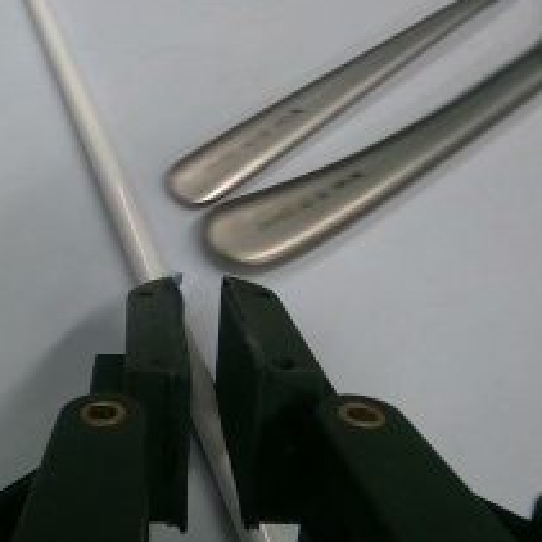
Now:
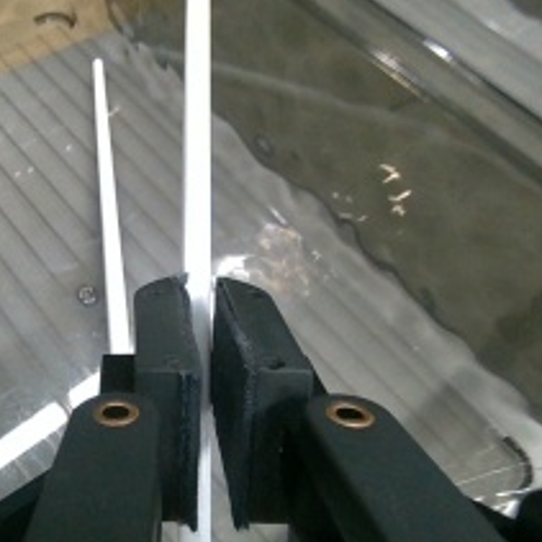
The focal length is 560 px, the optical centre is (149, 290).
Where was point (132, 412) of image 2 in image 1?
on the gripper
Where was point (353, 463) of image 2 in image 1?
on the gripper
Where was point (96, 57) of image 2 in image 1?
out of view
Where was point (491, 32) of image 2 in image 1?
out of view
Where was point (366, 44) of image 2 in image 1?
out of view
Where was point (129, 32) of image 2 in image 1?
out of view
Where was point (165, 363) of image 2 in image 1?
on the gripper
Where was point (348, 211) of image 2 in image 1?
out of view
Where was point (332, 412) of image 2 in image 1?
on the gripper
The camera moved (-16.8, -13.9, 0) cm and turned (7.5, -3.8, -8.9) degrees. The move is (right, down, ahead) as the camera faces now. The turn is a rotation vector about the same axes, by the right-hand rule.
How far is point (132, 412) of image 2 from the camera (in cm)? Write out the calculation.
Same point in image 1: it moves with the camera, so can't triangulate
Depth ≈ 7.1 cm
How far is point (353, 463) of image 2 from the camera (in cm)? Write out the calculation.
Same point in image 1: it moves with the camera, so can't triangulate
Depth ≈ 6.2 cm
